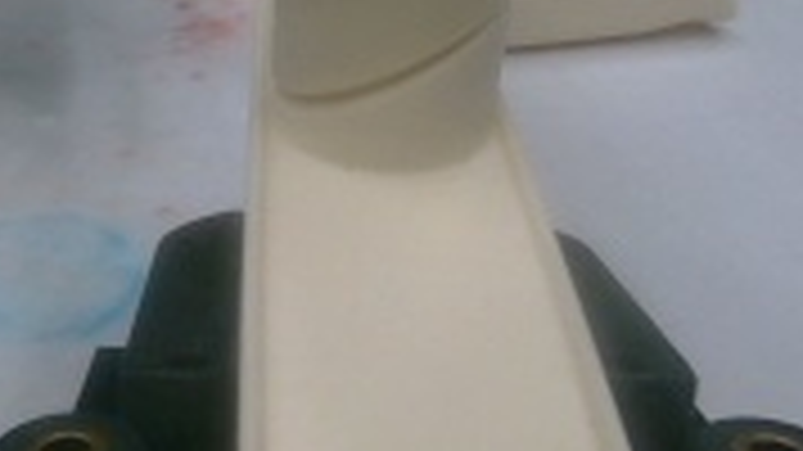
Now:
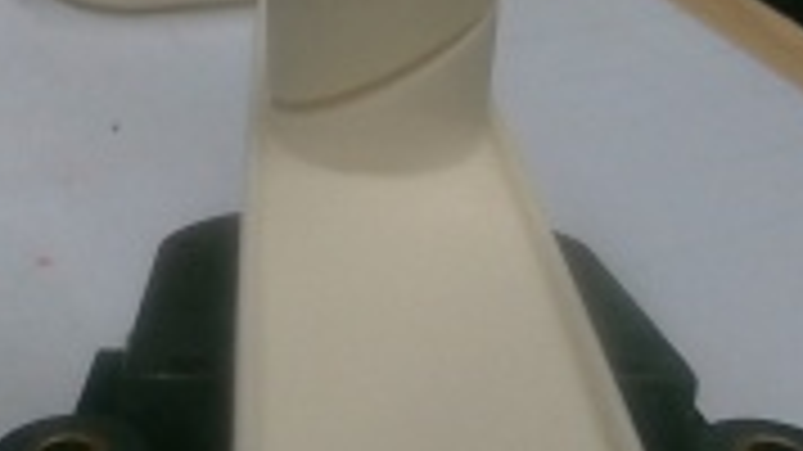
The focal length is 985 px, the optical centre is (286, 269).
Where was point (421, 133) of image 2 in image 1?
moved
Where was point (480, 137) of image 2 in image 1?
moved
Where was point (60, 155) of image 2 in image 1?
hidden
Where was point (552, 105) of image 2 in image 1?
out of view
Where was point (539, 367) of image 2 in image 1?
moved
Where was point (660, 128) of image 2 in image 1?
out of view
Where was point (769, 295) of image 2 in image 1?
out of view
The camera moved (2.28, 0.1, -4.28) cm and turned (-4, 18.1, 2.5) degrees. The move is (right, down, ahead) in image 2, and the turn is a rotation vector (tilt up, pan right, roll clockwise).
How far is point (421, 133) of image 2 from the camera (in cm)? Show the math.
Match in image 1: it moved, so can't triangulate
Depth by eye ≈ 10.2 cm
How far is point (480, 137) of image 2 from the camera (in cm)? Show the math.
Match in image 1: it moved, so can't triangulate
Depth by eye ≈ 10.6 cm
